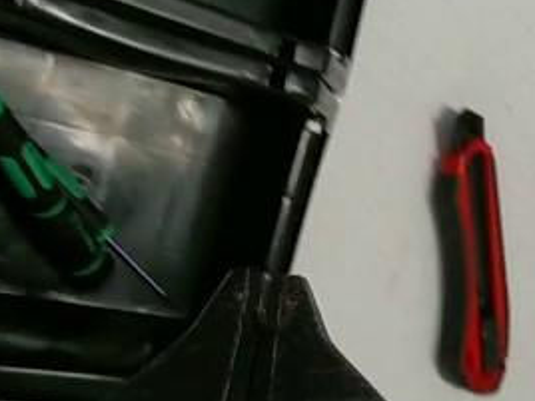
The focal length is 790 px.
Does the right half of the photo contain less or more of the red-and-black tool handle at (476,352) than the left half?
1: more 2: less
-> 1
Sorting detections by x descending, would the red-and-black tool handle come after or before an object sitting exactly at the image centre?
1: after 2: before
-> 2
